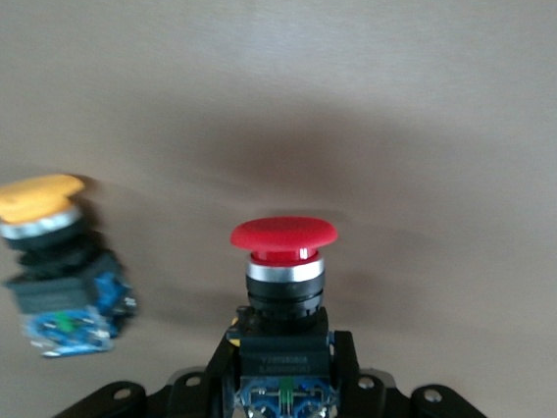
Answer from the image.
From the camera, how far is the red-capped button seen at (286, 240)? 130 millimetres
